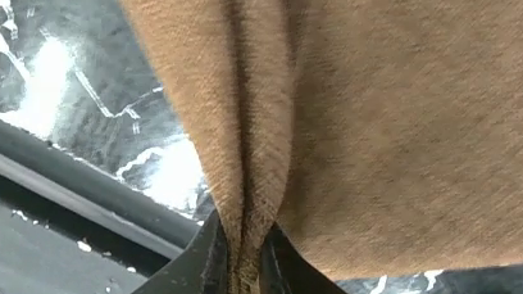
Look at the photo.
Tell me how far the end effector's fingertips are from the cloth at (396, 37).
A) 5.4 inches
B) 2.7 inches
Answer:
B) 2.7 inches
